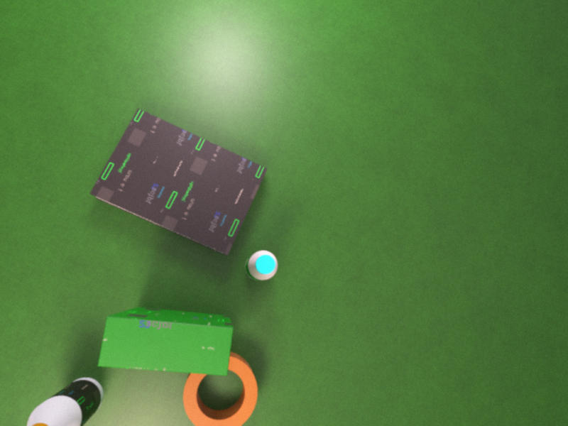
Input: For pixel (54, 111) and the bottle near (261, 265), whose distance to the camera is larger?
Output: pixel (54, 111)
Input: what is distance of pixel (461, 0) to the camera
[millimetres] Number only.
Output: 893
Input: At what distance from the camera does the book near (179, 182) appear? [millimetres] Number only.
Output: 679
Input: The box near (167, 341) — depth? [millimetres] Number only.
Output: 482
